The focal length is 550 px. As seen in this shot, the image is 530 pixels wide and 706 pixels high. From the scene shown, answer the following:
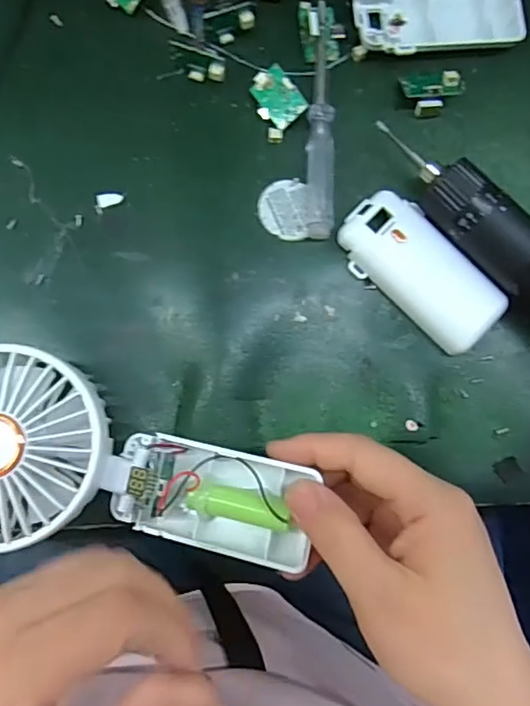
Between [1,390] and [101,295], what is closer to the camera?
[1,390]

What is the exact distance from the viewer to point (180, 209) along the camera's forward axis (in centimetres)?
29.9

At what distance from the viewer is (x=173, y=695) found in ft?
0.570

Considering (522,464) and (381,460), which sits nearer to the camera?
(381,460)

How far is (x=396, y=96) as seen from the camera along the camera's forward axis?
12.20 inches

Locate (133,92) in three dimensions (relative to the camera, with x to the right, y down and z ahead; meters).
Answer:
(-0.074, -0.147, 0.307)

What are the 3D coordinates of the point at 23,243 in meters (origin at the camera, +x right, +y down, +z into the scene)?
(-0.128, -0.058, 0.293)

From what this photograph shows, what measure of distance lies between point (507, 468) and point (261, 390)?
0.448ft

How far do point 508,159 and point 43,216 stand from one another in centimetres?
26.2

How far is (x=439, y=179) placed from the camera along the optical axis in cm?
28.1

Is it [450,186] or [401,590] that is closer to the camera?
[401,590]

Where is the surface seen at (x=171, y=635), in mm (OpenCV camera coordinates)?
(-33, 100, 198)

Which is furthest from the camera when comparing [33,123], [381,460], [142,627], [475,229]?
[33,123]

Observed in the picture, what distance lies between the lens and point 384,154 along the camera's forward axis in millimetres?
307

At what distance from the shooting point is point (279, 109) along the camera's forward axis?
299 mm

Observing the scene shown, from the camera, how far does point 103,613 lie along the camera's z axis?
18.8cm

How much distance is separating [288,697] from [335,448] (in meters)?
0.141

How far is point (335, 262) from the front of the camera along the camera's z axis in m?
0.298

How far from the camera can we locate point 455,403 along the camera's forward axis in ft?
0.961

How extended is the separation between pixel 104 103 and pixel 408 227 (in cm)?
18.2

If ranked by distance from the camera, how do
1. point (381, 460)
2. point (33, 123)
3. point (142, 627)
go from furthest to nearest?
point (33, 123), point (381, 460), point (142, 627)

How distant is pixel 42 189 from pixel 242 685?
0.283 meters

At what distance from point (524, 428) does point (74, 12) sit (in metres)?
0.340
